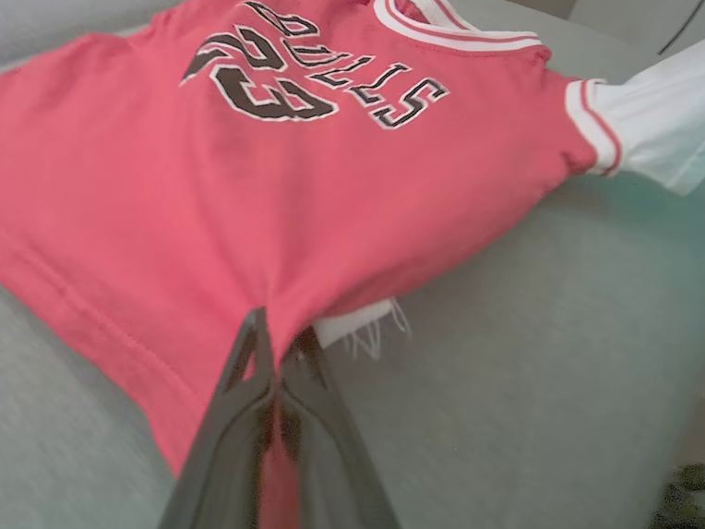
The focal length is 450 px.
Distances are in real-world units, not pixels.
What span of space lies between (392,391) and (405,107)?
6.99 inches

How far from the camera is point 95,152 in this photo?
0.21 metres

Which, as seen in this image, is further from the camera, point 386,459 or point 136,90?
point 136,90

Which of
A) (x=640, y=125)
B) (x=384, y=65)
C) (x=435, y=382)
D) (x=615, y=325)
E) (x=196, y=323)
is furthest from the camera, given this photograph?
(x=384, y=65)

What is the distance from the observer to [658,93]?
279 millimetres

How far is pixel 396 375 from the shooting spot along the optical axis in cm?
17.9

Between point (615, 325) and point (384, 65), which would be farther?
point (384, 65)

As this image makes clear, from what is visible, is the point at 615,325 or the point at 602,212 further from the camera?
the point at 602,212

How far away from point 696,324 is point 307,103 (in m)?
0.23

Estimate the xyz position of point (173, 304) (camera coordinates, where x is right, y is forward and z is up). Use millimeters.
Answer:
(-66, 159, -15)

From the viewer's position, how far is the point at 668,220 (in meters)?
0.30

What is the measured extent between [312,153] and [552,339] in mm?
138

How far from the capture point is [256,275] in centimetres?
15.4

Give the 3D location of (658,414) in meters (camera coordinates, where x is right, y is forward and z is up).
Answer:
(0.130, 0.209, -0.064)

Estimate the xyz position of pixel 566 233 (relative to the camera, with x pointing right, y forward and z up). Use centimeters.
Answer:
(11.2, 26.0, 1.6)

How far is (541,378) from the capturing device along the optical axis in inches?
7.83

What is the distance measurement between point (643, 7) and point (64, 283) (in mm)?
1181

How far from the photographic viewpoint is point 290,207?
0.604ft

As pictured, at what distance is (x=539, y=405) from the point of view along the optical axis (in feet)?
0.63

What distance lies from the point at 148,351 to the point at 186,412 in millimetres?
27

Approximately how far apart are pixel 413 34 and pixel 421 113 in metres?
0.12

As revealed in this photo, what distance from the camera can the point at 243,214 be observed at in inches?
6.90

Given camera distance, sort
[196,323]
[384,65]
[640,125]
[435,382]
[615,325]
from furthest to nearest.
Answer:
[384,65] → [640,125] → [615,325] → [435,382] → [196,323]
